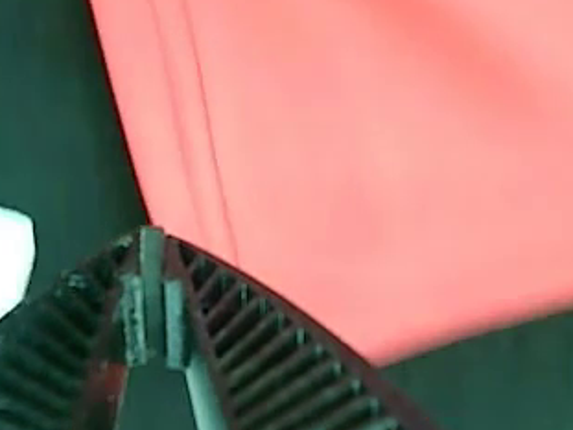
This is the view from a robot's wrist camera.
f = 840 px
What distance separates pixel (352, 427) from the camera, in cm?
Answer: about 9.3 centimeters
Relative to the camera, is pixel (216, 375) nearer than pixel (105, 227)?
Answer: yes
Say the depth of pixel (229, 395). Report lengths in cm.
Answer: about 9.7 centimeters
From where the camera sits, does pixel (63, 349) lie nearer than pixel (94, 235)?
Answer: yes
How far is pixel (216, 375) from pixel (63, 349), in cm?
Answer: about 1.9 centimeters
